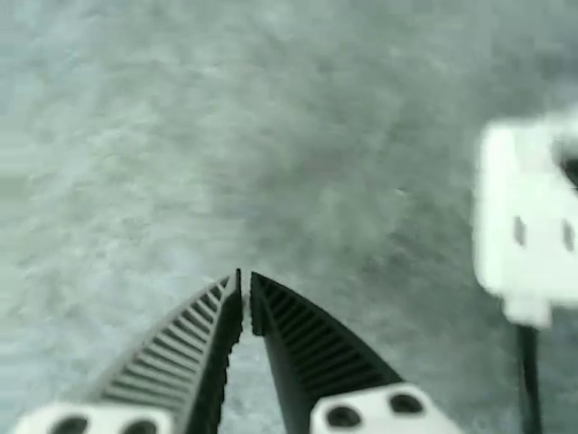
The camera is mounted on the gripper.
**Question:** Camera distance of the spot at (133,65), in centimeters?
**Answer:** 15.9 cm

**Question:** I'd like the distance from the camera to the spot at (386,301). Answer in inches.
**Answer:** 5.6 in

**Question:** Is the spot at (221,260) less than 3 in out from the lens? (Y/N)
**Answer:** N

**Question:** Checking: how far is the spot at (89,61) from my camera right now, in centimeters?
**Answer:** 16.3 cm

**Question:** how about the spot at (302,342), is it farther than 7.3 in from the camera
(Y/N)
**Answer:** N

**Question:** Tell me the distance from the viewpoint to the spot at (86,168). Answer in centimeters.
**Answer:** 16.4 cm

